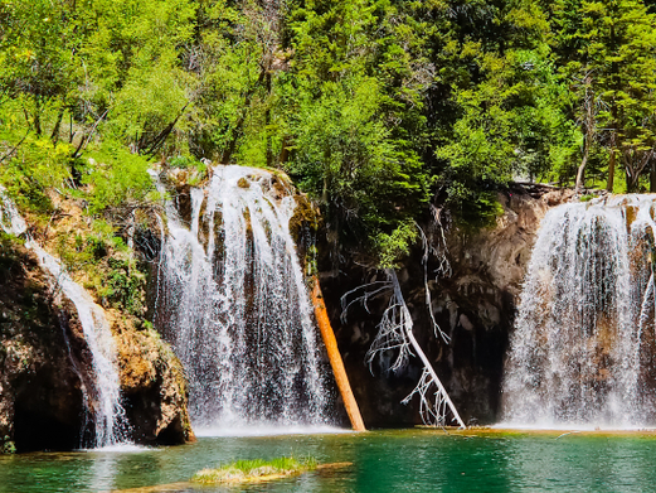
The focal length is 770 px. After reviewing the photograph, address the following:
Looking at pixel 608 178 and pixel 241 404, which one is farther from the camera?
pixel 608 178

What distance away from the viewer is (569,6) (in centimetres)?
3811

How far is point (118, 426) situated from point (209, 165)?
324 inches

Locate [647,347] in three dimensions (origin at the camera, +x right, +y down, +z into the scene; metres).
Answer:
(10.62, 3.34, 25.23)

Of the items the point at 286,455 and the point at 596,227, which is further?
the point at 596,227

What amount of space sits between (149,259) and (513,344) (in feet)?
44.3

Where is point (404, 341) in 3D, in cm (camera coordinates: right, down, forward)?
(256, 307, 2564)

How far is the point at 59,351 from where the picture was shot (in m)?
16.5

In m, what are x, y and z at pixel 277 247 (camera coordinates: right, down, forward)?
(-1.42, 0.01, 22.71)

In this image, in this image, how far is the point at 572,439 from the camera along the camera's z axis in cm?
2022

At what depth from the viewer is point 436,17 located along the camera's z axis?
88.3ft

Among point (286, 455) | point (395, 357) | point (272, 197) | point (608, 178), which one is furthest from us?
point (608, 178)

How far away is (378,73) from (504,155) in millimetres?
5046

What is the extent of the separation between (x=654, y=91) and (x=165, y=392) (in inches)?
948

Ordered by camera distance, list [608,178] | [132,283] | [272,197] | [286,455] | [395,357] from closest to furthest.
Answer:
[286,455] < [132,283] < [272,197] < [395,357] < [608,178]

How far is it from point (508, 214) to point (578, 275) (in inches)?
134

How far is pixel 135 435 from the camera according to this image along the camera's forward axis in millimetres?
17720

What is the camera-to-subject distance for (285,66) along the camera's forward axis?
31288 millimetres

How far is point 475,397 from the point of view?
2828 centimetres

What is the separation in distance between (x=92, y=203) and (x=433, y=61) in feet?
43.4

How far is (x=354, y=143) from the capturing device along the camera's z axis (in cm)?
2446

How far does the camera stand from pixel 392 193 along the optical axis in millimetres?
25943

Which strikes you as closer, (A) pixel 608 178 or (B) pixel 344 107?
(B) pixel 344 107
